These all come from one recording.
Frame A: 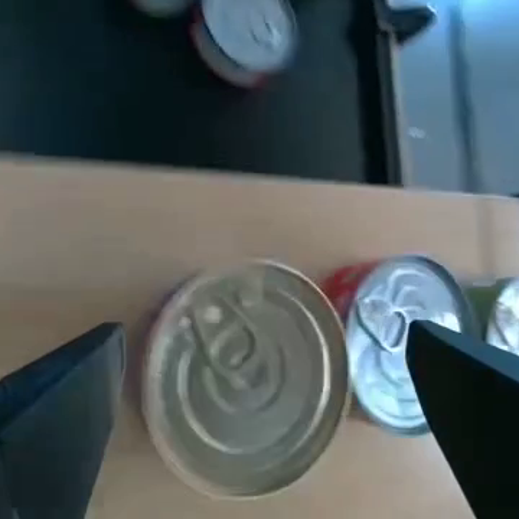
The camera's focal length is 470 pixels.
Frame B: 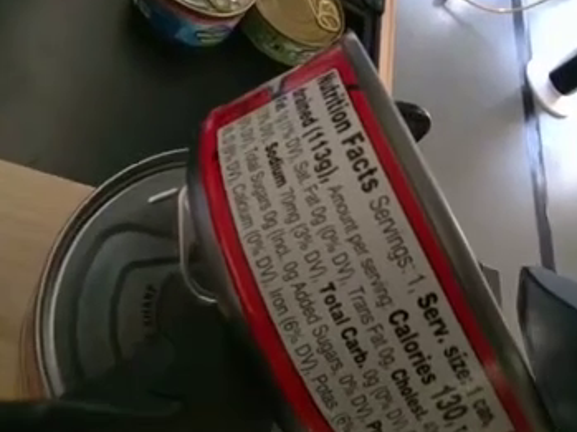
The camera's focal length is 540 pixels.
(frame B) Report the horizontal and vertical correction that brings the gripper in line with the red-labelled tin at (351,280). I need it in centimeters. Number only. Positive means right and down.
[-1.2, -1.8]

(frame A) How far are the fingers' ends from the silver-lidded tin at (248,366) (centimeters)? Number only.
7.2

